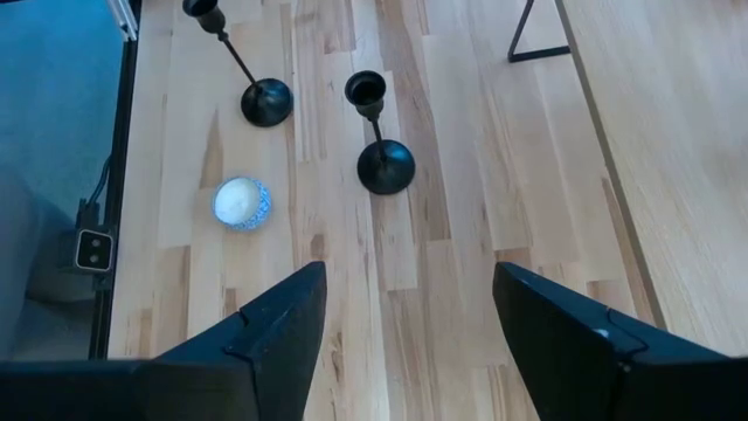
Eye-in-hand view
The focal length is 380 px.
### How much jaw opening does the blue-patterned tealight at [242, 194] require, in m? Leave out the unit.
0.064

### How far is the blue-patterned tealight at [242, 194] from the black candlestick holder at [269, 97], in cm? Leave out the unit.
13.2

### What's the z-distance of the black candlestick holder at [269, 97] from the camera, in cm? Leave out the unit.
47.7

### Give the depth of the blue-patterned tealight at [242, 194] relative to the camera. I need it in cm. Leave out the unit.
43.6

